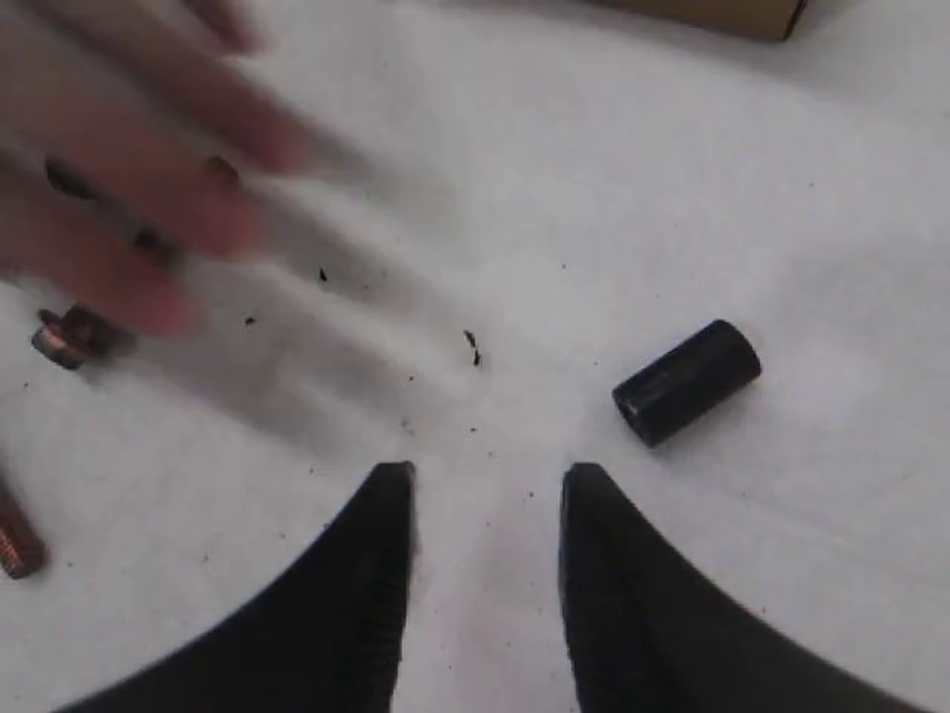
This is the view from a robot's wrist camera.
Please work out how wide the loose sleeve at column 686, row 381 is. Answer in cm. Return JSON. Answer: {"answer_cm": 1.7}
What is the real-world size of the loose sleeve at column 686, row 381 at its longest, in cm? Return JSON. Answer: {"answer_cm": 3.5}
